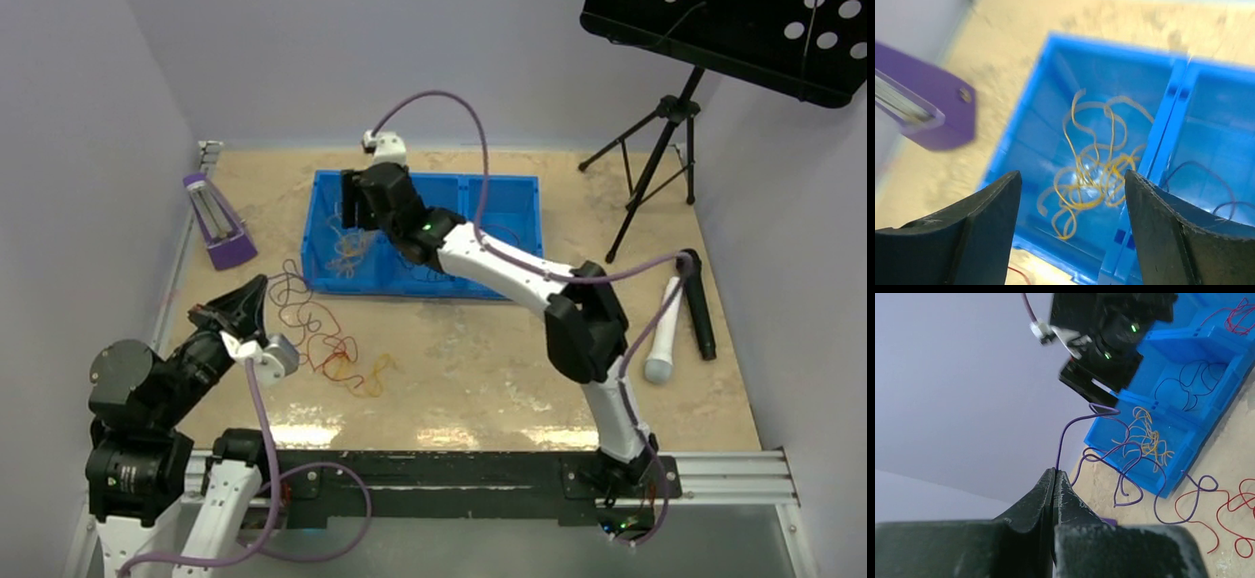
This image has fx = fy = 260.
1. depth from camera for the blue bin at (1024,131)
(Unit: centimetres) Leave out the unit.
28.4
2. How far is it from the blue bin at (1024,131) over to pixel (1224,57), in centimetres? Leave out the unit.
28.0
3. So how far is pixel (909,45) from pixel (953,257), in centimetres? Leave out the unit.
54.4
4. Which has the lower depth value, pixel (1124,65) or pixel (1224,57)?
pixel (1124,65)
